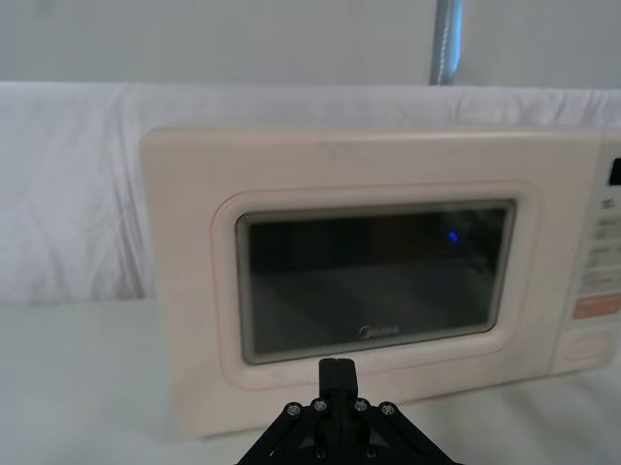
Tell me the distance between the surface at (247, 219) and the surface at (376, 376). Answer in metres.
0.178 m
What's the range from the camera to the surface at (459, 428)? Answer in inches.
13.0 in
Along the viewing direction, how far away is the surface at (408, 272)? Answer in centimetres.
30.8 cm
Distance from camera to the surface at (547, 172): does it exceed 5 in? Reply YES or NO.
YES
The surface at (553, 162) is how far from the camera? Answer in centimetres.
30.0 cm
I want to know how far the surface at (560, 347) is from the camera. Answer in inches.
14.6 in
